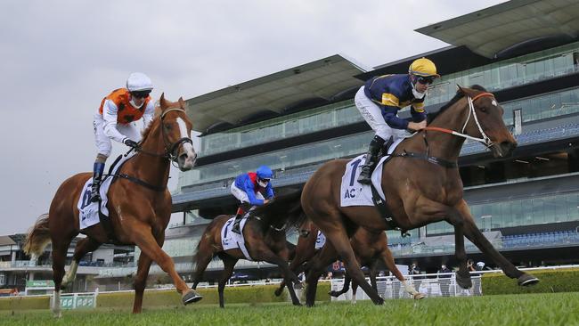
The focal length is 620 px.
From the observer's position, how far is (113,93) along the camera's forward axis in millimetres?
7504

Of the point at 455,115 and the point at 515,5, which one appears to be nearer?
the point at 455,115

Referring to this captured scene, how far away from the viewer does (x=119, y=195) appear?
22.3ft

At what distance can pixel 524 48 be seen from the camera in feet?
129

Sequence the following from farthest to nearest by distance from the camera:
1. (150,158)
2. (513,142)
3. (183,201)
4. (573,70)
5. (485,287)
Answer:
1. (183,201)
2. (573,70)
3. (485,287)
4. (150,158)
5. (513,142)

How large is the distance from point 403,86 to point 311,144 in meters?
40.6

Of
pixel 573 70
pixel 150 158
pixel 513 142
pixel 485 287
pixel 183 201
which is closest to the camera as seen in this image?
pixel 513 142

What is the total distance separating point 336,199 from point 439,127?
1.51 metres

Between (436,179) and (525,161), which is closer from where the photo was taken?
(436,179)

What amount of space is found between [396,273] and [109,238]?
4809 mm

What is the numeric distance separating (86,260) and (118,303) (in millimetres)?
45454

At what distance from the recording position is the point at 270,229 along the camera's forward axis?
1005 centimetres

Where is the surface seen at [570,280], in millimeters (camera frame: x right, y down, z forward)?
(7513, 3131, 16469)

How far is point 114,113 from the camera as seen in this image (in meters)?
7.38

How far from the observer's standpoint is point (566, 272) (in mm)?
16672

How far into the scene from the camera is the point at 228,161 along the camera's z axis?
53938mm

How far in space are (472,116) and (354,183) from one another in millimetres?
1530

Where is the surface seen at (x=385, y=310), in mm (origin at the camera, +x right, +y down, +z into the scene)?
(678, 1044, 4363)

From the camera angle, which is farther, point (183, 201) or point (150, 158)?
point (183, 201)

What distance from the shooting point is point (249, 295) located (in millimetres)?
22266

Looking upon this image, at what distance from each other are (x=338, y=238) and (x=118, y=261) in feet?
226

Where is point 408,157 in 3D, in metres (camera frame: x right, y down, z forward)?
(1.23, -0.06, 6.37)

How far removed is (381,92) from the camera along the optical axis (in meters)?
7.07
